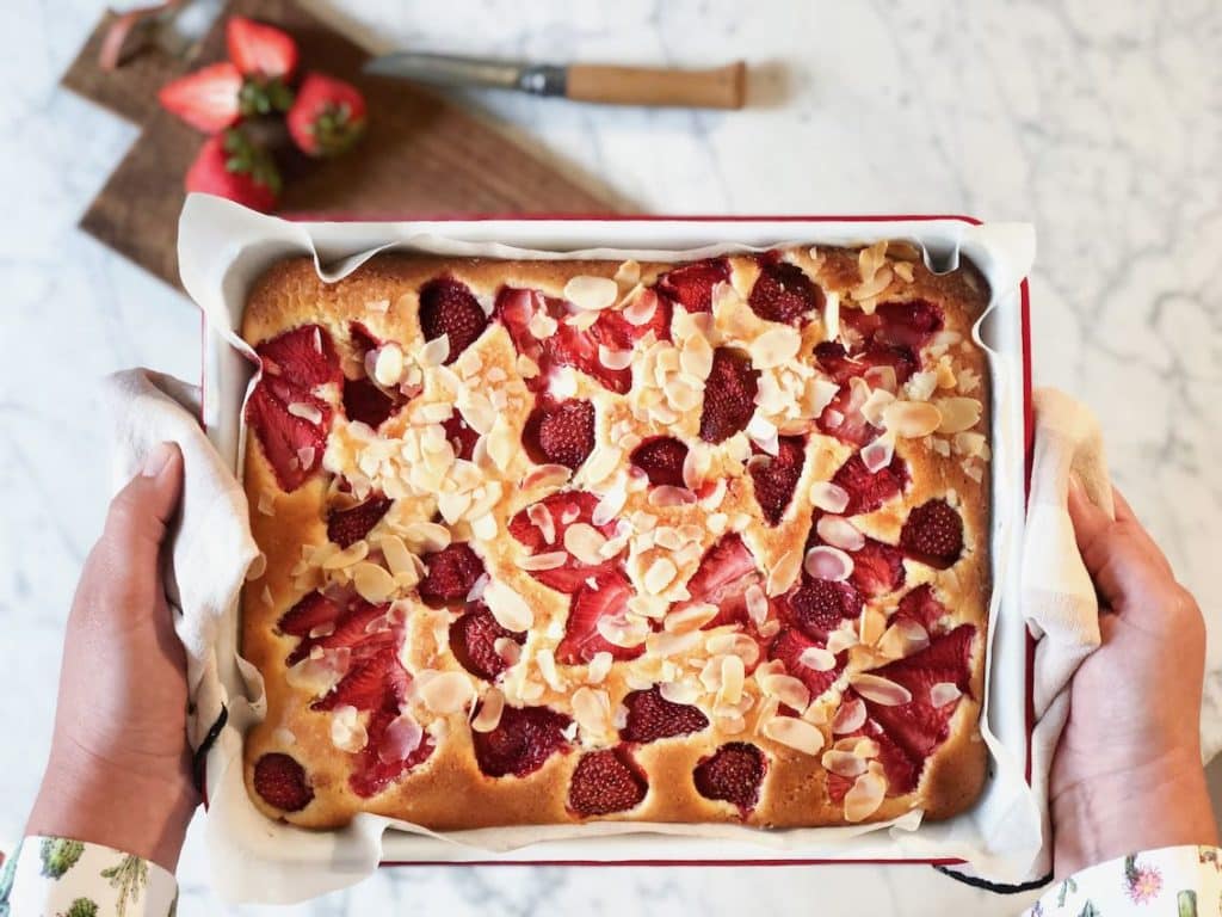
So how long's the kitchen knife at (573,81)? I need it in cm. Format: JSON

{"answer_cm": 18.5}

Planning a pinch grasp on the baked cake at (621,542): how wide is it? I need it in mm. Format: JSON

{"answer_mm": 292}

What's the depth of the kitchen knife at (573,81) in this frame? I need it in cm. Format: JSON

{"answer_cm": 86.4}

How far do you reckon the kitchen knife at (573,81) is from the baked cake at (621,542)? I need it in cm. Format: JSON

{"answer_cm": 27.1}

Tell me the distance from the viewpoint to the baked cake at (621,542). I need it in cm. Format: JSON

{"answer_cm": 70.6}

